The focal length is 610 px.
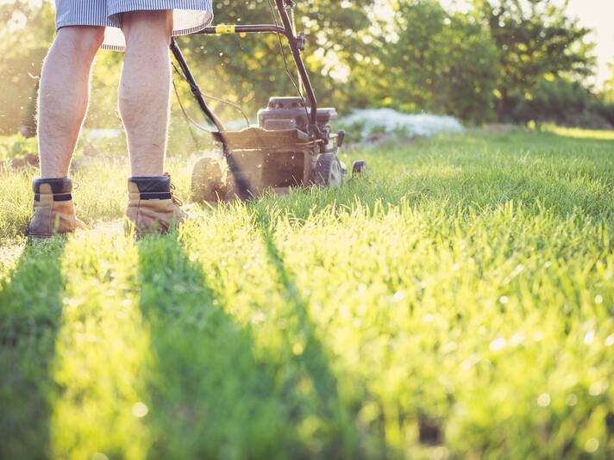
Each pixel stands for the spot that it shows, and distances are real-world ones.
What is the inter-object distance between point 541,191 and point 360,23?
34.8 feet

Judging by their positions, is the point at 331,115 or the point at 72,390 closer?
the point at 72,390

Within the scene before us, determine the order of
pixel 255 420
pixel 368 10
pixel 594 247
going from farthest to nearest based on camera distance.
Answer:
pixel 368 10, pixel 594 247, pixel 255 420

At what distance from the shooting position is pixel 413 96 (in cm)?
1630

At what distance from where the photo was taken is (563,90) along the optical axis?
85.8 feet

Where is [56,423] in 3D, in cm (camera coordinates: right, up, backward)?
(-35, -27, -86)

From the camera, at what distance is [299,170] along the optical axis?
3360 millimetres

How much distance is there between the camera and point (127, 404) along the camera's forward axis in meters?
0.90

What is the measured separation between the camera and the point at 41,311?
132 centimetres

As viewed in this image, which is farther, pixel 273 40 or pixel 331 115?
pixel 273 40

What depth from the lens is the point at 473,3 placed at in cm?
2641

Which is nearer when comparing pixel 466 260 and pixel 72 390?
pixel 72 390

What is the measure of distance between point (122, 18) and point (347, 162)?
287cm

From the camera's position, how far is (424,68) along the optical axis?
15624mm

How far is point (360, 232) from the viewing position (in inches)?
75.5

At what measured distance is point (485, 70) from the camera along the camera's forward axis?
663 inches

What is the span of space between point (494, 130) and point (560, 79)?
15862mm

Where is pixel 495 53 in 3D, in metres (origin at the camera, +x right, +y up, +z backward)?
(5.33, 4.98, -17.16)

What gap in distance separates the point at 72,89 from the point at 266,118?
55.1 inches

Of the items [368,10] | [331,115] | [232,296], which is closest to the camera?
[232,296]

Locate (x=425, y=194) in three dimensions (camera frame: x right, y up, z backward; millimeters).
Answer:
(541, 163, -2772)

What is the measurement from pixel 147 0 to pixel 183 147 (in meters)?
4.20

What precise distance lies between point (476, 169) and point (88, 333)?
9.09 ft
